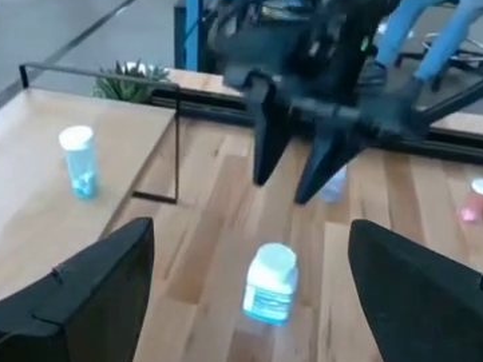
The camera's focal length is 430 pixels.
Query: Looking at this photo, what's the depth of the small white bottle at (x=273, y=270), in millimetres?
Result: 417
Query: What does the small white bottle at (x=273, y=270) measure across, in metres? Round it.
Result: 0.05
